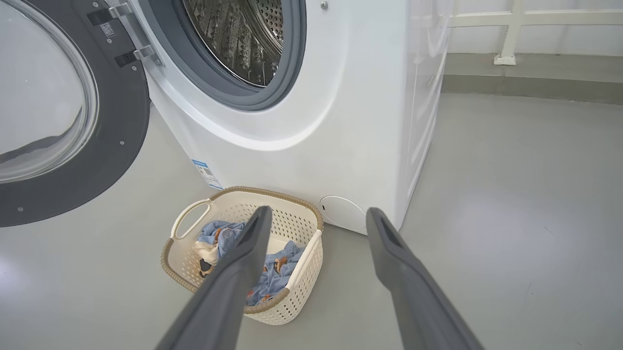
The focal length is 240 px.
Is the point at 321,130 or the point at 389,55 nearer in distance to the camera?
the point at 389,55

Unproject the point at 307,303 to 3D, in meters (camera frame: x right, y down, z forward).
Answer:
(-0.007, 0.238, 0.447)

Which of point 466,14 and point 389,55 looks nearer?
point 389,55

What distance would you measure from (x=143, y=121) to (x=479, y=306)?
0.703m

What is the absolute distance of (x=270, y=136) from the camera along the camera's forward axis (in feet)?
1.539

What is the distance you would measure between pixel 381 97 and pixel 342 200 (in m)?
0.226

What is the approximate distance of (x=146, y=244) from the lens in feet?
2.096

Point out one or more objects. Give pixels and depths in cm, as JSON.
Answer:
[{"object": "matt grey-blue rubber seal", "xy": [288, 83], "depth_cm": 36.0}, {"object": "washing machine door", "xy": [48, 96], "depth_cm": 37.6}]

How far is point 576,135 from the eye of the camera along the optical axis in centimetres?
62.4

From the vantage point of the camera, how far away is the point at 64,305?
54.0 cm

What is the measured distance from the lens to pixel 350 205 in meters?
0.462

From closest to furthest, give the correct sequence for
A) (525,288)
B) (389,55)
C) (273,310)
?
(389,55) < (273,310) < (525,288)

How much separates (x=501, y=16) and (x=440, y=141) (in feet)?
1.627

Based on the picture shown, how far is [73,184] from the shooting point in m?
0.437

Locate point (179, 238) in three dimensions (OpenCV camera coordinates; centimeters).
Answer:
(-25.8, 12.6, 47.2)

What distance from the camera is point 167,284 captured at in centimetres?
53.3

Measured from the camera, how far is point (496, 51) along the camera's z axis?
885 mm

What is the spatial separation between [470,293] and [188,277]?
50.3 cm
